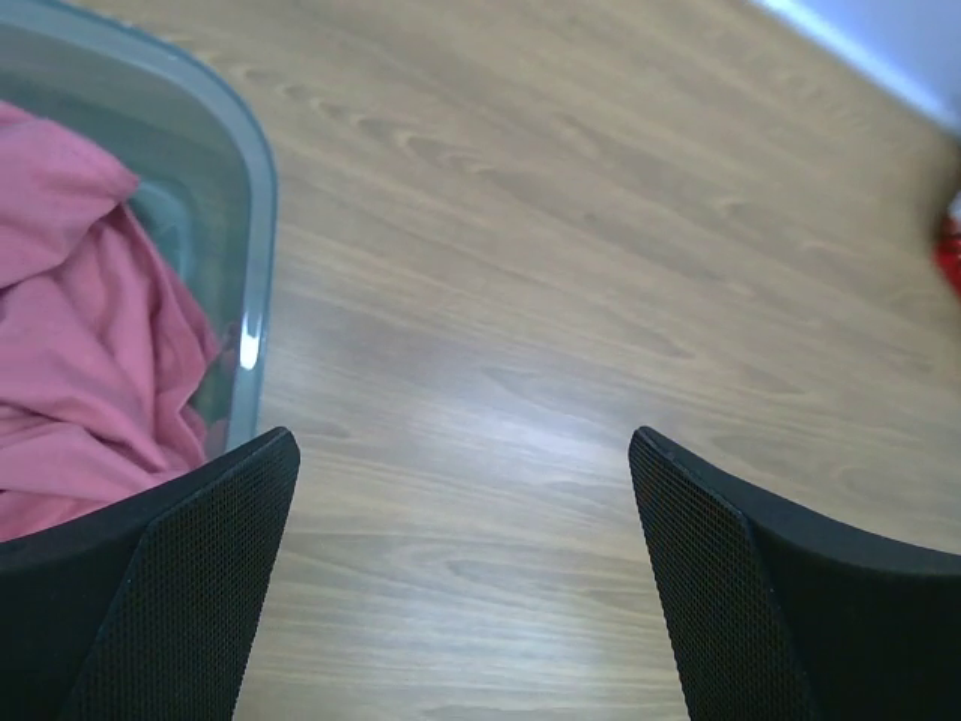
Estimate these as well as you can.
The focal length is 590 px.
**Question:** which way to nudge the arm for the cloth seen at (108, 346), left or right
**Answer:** From what I can see, left.

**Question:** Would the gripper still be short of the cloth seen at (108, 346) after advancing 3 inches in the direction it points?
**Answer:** yep

